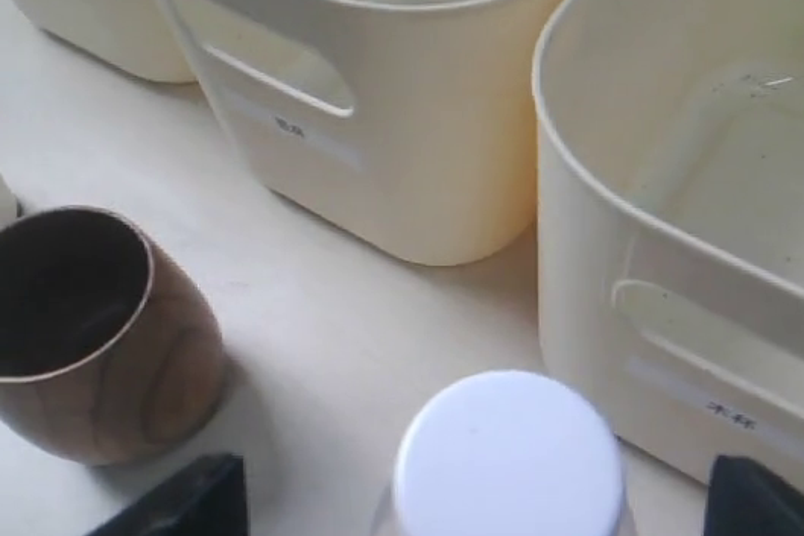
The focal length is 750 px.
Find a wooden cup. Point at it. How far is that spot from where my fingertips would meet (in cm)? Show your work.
Where the fingertips would meet: pixel (480, 506), depth ≈ 12.0 cm
Wooden cup: pixel (113, 357), depth ≈ 22.9 cm
Ahead = object depth - fingertip depth = 22.9 - 12.0 = 10.9 cm
Right of the fingertips ≈ -11.2 cm
Down from the fingertips ≈ -1.7 cm
Straight-line distance = √(ahead² + right² + down²) = √(10.9² + (-11.2)² + (-1.7)²) = 15.7 cm
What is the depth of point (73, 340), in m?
0.281
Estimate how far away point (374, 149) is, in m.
0.262
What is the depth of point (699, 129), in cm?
37.4
